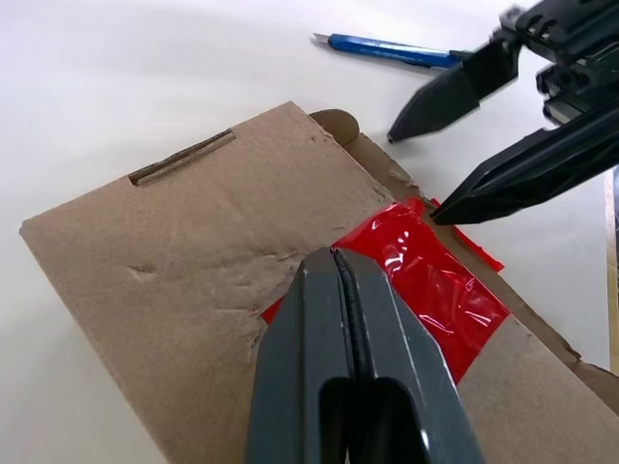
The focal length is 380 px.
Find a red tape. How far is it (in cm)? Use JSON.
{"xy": [427, 280], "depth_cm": 10.7}
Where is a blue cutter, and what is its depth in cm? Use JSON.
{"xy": [387, 48], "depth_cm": 22.2}
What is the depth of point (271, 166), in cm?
12.2
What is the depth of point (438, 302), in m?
0.105
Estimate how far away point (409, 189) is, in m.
0.146
